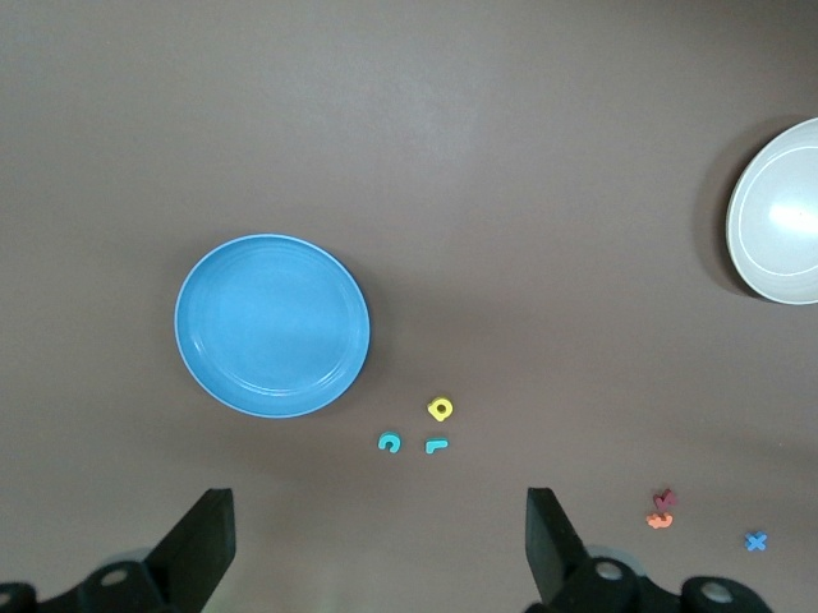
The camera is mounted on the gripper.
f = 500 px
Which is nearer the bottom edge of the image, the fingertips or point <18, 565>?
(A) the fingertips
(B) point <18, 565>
(B)
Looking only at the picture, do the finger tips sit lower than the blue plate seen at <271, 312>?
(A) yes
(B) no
(A)
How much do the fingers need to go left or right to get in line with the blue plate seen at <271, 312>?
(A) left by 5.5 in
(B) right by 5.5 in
(A)
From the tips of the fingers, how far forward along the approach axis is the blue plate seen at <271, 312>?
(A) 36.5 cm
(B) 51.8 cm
(A)
